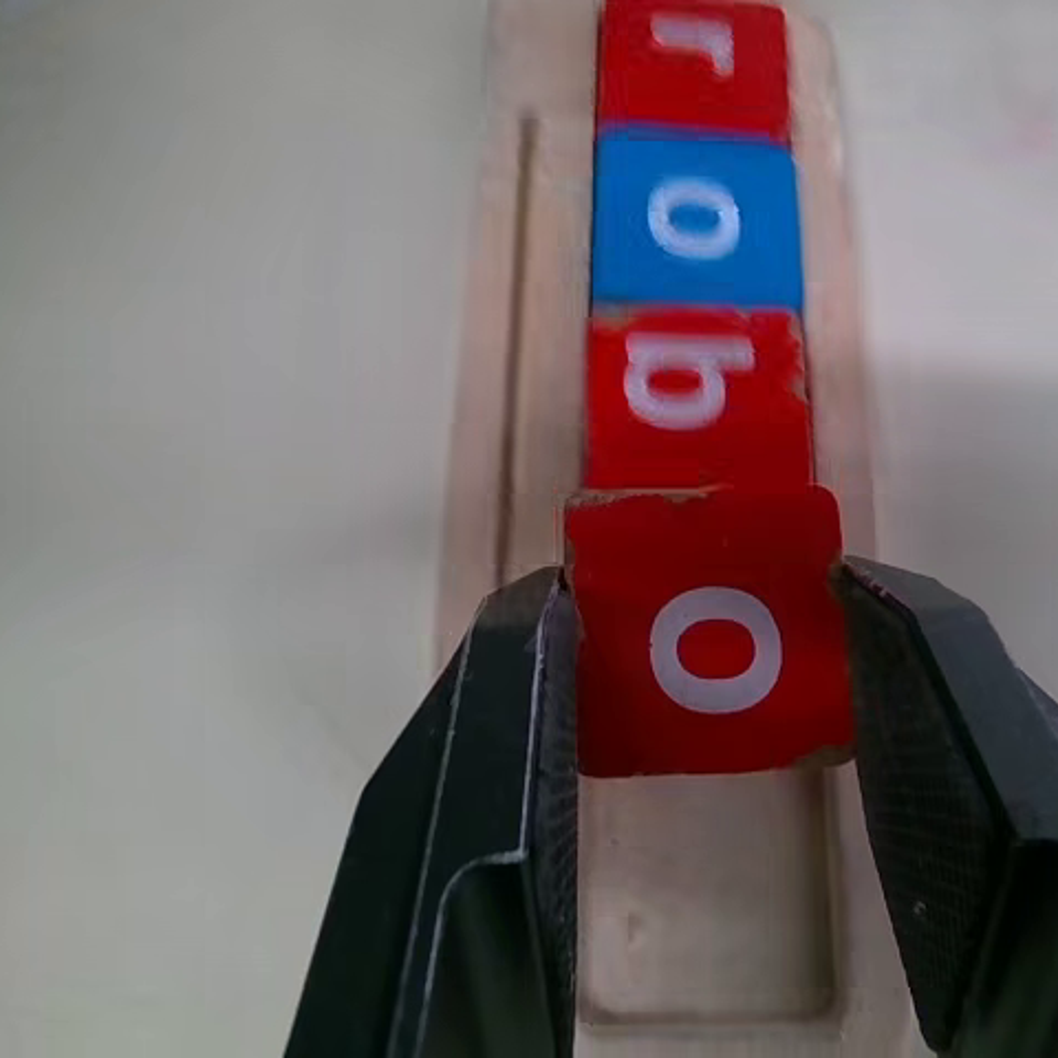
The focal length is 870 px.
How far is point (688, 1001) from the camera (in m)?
0.101
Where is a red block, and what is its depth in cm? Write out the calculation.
Location: (713, 660)
Edges: (701, 492), (717, 771)
Size in pixels = √((717 - 701)² + (771 - 492)²) = 279 px
Physical size ≈ 3.1 cm
Distance from the camera = focal length × physical size / size in pixels = 870 × 3.1 / 279 = 9.7 cm
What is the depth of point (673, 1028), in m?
0.100
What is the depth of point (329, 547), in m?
0.116
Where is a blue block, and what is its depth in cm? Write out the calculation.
Location: (695, 214)
Edges: (593, 216), (798, 226)
Size in pixels = √((798 - 593)² + (226 - 216)²) = 205 px
Physical size ≈ 3.0 cm
Distance from the camera = focal length × physical size / size in pixels = 870 × 3.0 / 205 = 12.7 cm
